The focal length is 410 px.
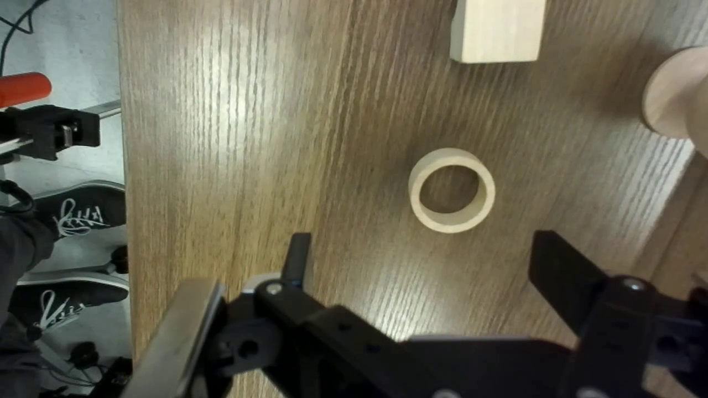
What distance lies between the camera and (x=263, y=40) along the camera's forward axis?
18.6 cm

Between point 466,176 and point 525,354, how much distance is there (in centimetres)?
12.9

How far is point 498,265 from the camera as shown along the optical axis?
22.6 centimetres

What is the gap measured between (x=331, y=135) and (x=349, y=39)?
0.045 m

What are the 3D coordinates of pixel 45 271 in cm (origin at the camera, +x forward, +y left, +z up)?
(104.2, 79.3, -18.1)

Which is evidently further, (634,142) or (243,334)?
(634,142)

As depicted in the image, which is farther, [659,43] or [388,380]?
[659,43]

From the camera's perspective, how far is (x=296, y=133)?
202 mm

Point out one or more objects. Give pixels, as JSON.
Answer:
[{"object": "light tan wooden ring", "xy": [456, 220]}]

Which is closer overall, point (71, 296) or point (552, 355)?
point (552, 355)

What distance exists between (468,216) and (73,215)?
0.988 meters

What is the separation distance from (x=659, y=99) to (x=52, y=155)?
1.063ft

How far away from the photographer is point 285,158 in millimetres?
208

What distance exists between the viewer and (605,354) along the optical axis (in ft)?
0.256

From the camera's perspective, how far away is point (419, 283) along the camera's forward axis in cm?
23.4

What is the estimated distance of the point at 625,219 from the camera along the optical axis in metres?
0.211

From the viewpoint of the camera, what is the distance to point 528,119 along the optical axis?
19.4 cm

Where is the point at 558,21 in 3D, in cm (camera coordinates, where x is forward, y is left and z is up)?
(17.8, -8.9, 7.9)
